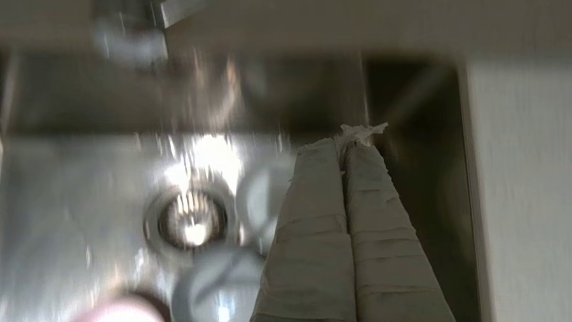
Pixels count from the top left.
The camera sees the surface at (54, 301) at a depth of 469 mm.
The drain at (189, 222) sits 502 mm from the camera.
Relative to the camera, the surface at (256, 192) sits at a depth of 510 mm.
